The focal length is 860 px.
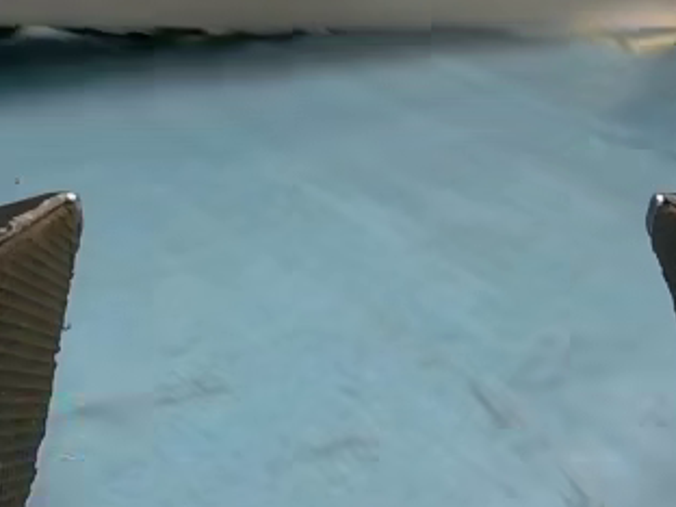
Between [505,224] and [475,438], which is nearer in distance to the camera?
[475,438]

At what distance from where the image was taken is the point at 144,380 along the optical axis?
26.5 cm

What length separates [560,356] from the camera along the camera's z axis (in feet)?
1.057

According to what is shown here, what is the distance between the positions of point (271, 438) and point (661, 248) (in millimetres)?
164

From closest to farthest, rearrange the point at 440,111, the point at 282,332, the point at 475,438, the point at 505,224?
the point at 475,438
the point at 282,332
the point at 505,224
the point at 440,111

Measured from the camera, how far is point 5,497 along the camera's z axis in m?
0.083

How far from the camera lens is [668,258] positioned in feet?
0.352

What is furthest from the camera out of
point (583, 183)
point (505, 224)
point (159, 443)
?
point (583, 183)

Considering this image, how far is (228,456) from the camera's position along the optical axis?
0.798 ft

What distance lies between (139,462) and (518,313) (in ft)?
0.555

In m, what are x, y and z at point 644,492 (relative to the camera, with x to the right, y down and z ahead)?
(0.089, 0.069, 0.262)

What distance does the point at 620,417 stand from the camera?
295 millimetres

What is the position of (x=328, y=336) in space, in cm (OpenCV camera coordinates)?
(-0.4, 2.9, 30.5)

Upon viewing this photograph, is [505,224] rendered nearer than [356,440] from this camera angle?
No

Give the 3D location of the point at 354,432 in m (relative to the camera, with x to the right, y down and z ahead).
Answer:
(0.004, 0.053, 0.263)

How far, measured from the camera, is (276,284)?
1.084 ft

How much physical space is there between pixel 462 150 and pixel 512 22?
38.6 cm

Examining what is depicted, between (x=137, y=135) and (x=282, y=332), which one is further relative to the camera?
(x=137, y=135)

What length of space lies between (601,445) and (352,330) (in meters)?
0.090

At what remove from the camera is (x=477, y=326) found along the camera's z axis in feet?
1.084

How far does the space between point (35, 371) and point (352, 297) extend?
24.3cm

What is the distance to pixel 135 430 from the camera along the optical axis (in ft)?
0.803

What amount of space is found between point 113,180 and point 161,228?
0.048m
